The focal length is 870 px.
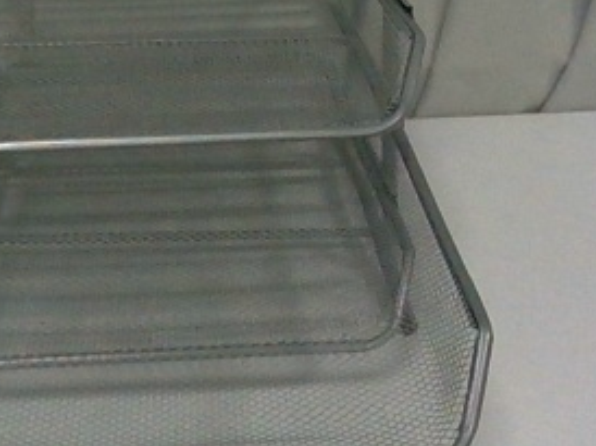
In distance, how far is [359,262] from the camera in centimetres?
60.0

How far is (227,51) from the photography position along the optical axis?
27.97 inches

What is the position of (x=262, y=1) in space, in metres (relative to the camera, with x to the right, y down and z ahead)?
(-0.030, -0.179, 0.701)

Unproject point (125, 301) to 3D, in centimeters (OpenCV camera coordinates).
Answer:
(-11.1, 5.0, 54.9)

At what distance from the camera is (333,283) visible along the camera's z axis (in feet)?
1.90

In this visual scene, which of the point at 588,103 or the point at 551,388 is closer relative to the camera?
the point at 551,388

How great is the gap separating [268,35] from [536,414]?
0.38m

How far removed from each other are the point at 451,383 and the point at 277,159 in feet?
1.25

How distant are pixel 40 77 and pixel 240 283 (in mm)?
247

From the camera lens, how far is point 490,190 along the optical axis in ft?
2.29

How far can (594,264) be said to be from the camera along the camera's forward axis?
62.2cm

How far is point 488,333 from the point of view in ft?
1.13

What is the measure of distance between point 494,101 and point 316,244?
0.26 meters

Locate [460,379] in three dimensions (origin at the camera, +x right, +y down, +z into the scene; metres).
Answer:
(0.062, 0.061, 0.352)

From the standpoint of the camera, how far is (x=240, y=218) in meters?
0.63

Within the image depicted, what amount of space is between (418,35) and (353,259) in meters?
0.21

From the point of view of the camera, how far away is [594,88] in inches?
31.16

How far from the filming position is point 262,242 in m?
0.61

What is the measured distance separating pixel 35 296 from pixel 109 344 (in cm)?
7.1
